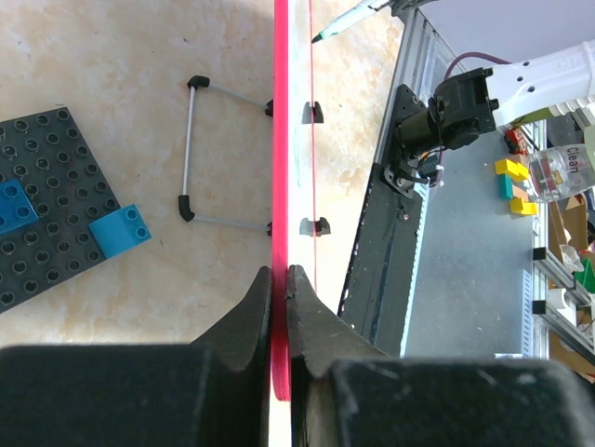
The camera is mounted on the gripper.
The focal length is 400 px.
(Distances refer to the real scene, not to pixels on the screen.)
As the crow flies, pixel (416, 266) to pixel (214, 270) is 0.338 m.
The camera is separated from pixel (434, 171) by 0.685 m.
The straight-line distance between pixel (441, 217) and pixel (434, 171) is 0.077 m.
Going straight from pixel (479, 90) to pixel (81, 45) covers 0.467 m.
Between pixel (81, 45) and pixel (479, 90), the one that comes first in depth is pixel (81, 45).
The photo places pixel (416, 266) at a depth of 0.607 m.
